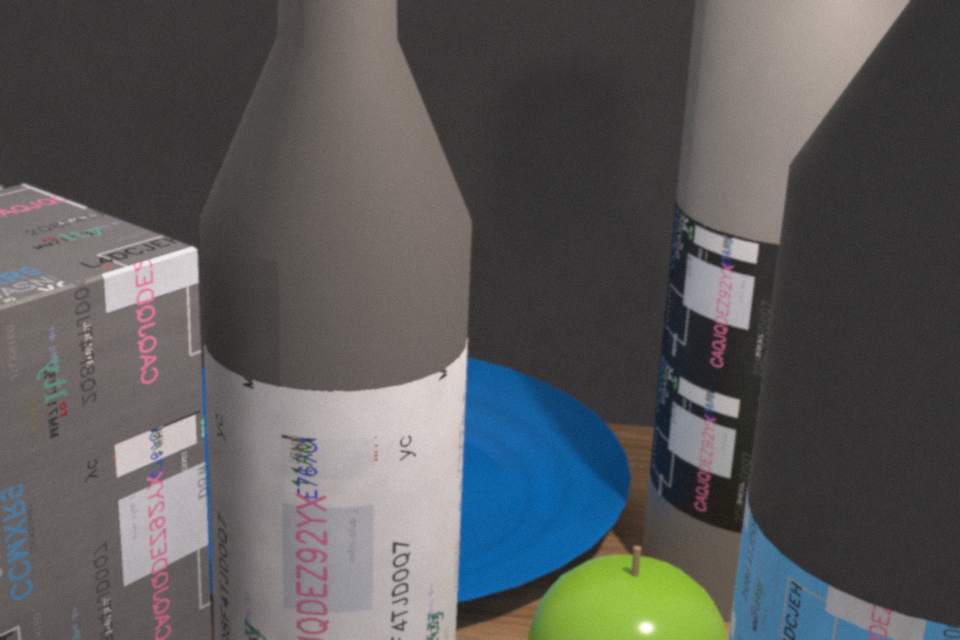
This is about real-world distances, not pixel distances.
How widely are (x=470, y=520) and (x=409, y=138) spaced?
0.871 ft

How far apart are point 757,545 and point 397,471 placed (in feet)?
0.385

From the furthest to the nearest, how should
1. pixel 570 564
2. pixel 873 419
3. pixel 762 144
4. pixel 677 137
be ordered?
1. pixel 677 137
2. pixel 570 564
3. pixel 762 144
4. pixel 873 419

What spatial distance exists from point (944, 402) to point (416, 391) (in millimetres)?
162

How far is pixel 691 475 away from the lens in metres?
0.544

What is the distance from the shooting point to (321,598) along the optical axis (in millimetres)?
409

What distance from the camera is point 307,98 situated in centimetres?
37.2

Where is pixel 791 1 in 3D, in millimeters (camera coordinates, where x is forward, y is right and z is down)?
(468, 101, -103)

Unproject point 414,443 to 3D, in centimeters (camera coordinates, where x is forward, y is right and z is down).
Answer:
(40.0, -1.8, 3.4)

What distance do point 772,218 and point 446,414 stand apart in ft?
0.497

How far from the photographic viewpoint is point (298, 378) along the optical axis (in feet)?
1.259

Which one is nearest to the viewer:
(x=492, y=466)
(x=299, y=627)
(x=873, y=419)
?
(x=873, y=419)

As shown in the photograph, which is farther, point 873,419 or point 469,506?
point 469,506

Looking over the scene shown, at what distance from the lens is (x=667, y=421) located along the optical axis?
552 mm

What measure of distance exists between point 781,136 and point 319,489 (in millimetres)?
200

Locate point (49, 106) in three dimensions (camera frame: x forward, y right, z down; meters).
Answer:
(1.031, -0.308, -0.153)

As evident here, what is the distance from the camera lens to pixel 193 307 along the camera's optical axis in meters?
0.361

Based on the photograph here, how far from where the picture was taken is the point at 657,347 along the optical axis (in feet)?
3.434

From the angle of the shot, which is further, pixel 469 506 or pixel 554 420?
pixel 554 420

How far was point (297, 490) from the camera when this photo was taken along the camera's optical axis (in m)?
0.397

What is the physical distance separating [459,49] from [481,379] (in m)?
0.345

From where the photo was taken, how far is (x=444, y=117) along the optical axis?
39.36 inches
